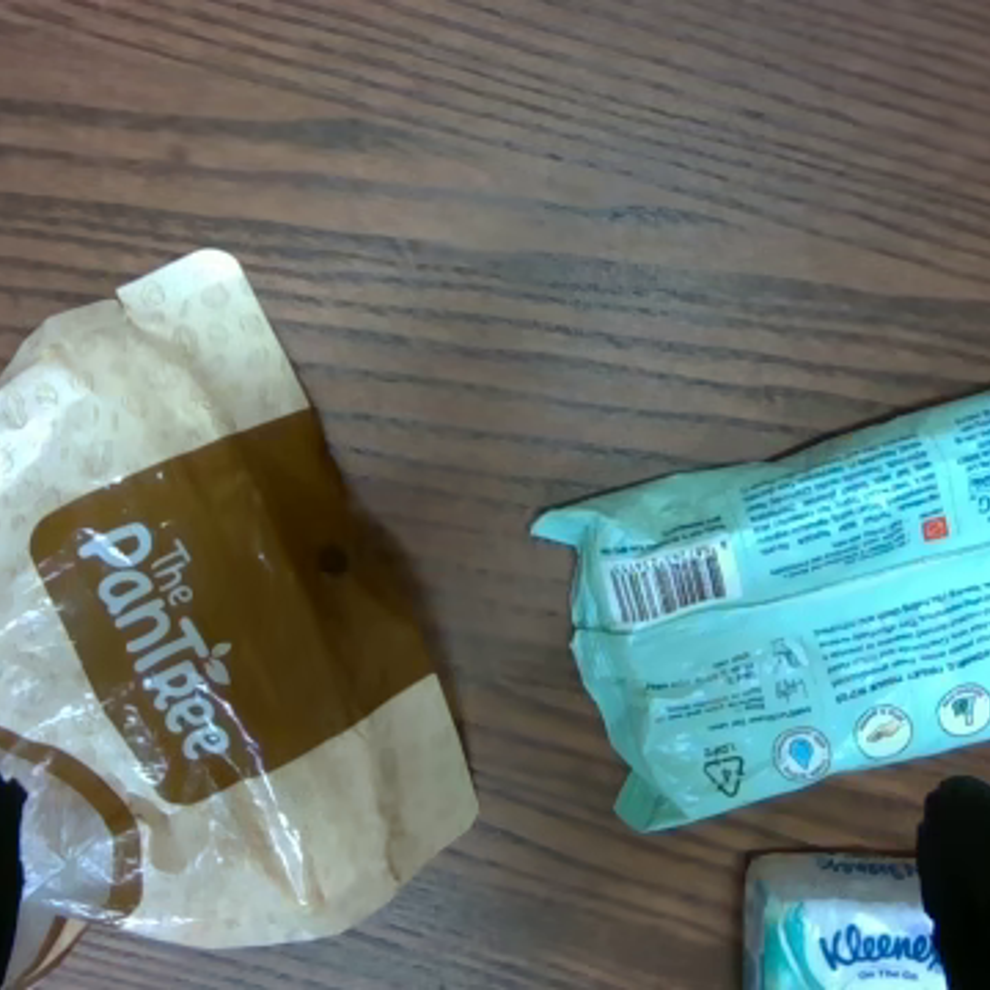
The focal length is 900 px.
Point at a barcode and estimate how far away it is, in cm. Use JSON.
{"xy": [680, 578], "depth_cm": 19.3}
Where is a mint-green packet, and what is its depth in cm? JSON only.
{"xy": [864, 600], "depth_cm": 19.3}
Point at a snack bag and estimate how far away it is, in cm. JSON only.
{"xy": [94, 609], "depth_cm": 18.0}
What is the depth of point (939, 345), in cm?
21.0
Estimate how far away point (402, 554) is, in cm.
21.3
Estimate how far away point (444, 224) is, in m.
0.204
